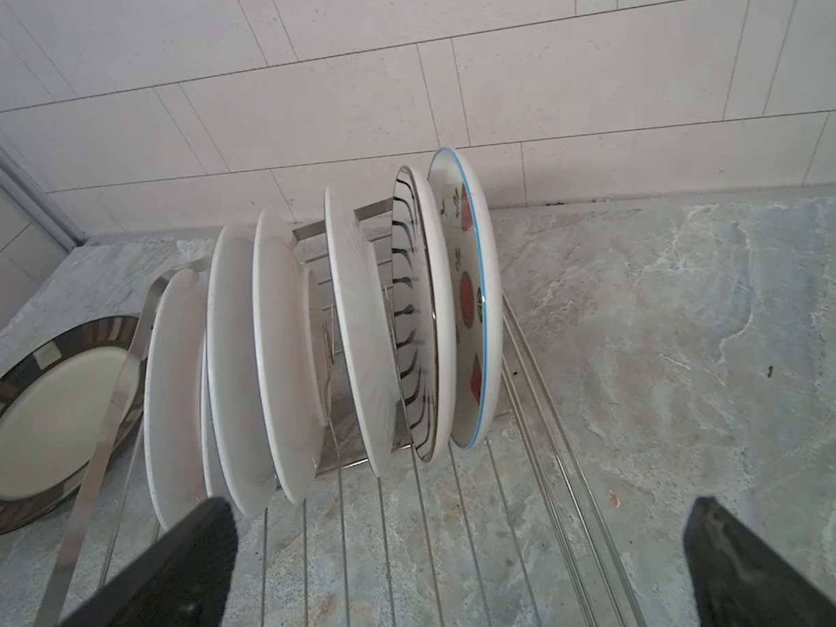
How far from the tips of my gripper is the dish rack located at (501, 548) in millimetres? 284
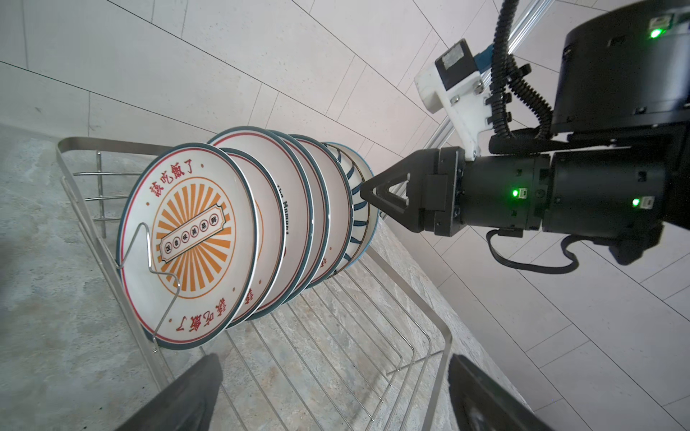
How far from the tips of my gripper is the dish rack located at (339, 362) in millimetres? 284
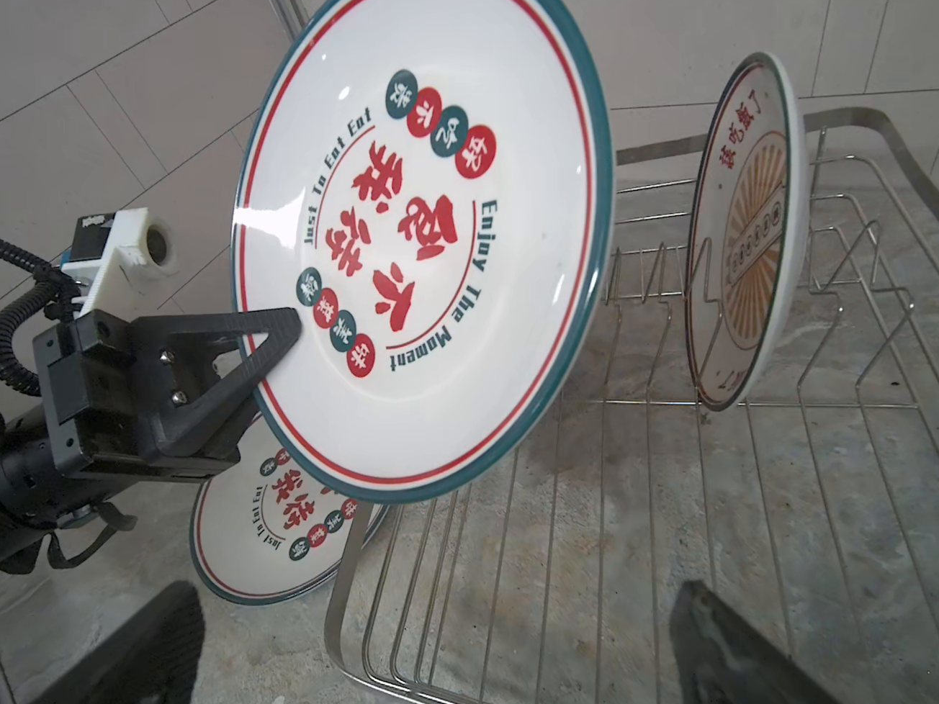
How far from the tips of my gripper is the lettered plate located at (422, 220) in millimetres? 139
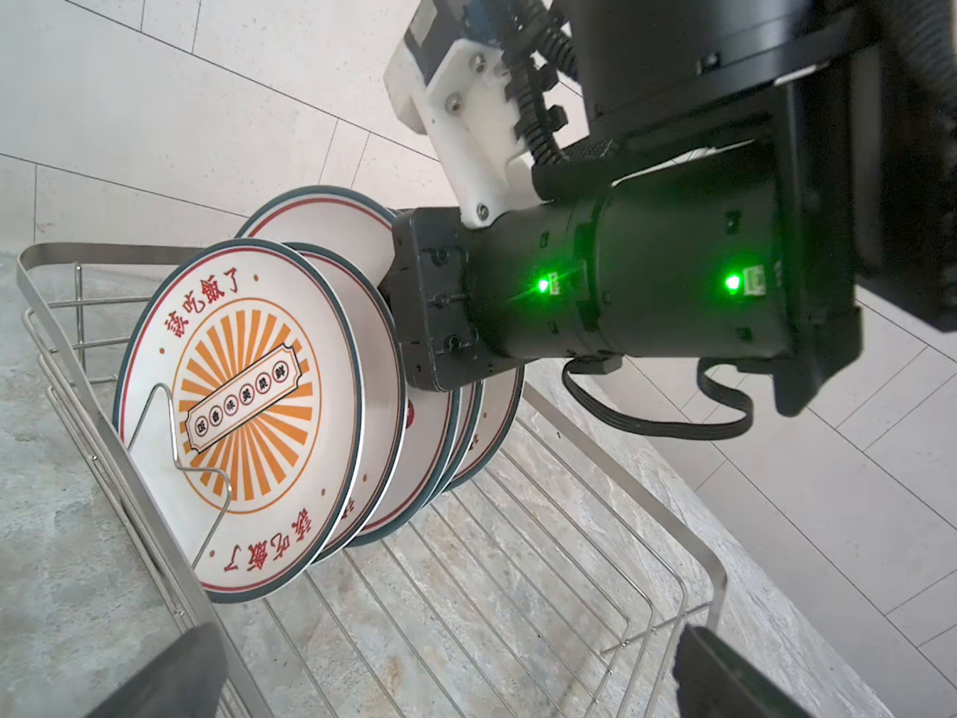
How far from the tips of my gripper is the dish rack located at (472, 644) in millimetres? 280
